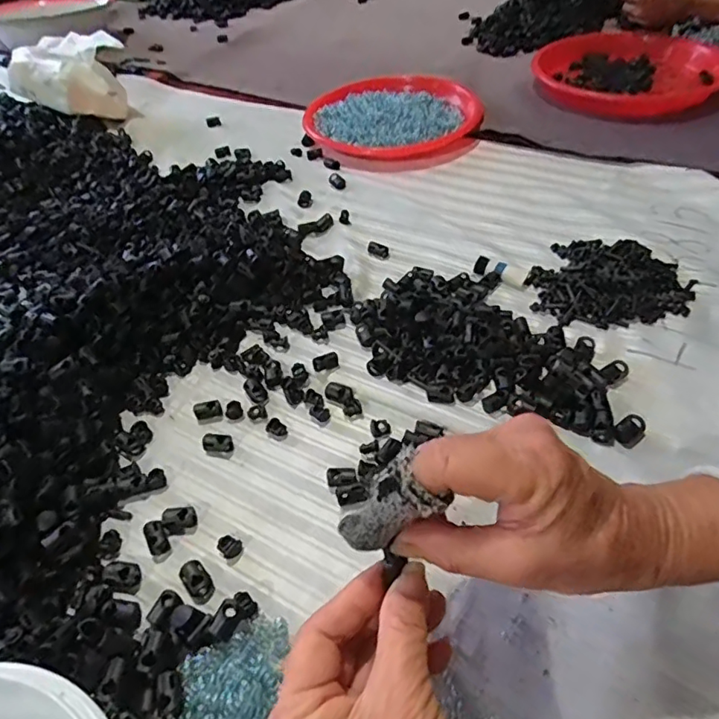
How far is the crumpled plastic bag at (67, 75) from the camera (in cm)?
76.2
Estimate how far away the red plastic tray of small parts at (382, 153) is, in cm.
68.1
